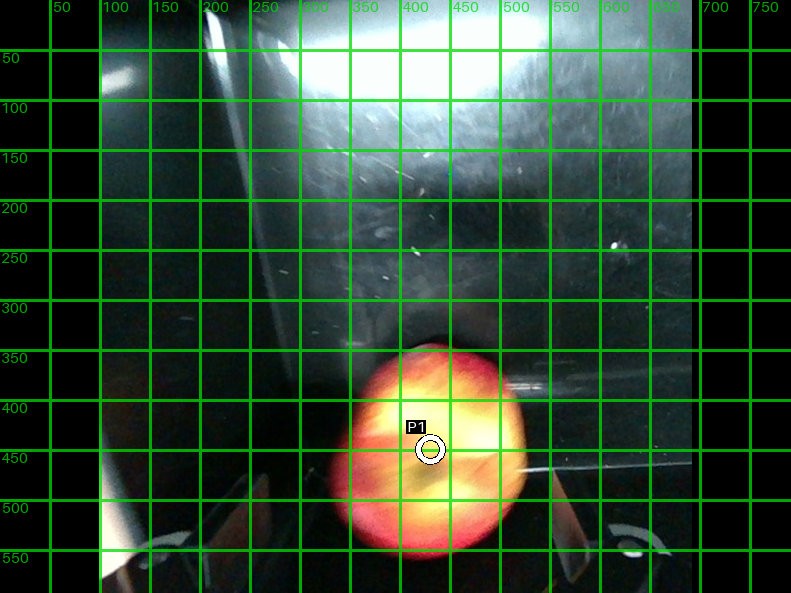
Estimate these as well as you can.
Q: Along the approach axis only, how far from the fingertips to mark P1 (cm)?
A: 1.2 cm
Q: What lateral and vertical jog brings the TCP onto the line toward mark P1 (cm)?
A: right: 0.5 cm, up: 0.7 cm
